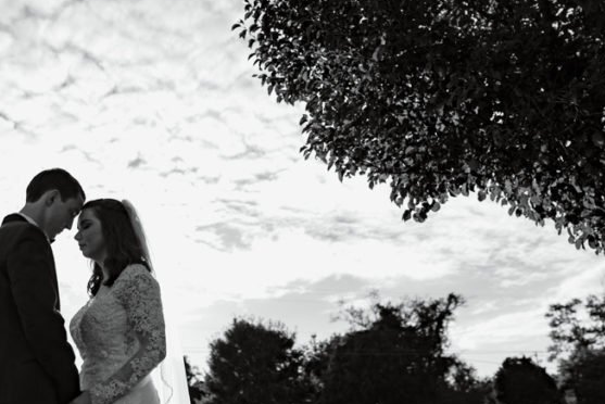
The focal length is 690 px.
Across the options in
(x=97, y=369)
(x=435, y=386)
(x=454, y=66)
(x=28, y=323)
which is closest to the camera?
(x=28, y=323)

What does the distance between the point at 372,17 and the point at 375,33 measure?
20cm

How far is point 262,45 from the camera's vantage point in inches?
414

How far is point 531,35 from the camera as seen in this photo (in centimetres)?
834

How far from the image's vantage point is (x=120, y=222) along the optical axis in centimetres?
556

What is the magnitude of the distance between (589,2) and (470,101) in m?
1.90

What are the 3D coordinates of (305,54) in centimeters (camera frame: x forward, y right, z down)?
(1030, 5, -223)

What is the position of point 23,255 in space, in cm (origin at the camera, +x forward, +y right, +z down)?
(441, -176, 33)

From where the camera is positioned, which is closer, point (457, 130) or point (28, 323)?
point (28, 323)

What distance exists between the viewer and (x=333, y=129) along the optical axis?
34.4 feet

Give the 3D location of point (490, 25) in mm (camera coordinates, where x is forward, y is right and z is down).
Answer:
(9566, 2657, -2497)

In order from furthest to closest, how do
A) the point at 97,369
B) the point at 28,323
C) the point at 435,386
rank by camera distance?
the point at 435,386 > the point at 97,369 > the point at 28,323

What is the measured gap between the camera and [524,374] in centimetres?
6940

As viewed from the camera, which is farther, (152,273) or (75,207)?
(152,273)

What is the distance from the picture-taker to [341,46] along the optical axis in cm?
936

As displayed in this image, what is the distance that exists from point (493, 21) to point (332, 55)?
2275 mm

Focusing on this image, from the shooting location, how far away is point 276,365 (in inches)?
2635

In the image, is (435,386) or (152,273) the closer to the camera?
(152,273)

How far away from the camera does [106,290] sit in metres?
5.39

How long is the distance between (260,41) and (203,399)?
197ft

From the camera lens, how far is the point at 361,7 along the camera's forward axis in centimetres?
902

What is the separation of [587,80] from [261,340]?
60026mm

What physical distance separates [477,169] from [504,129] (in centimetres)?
103
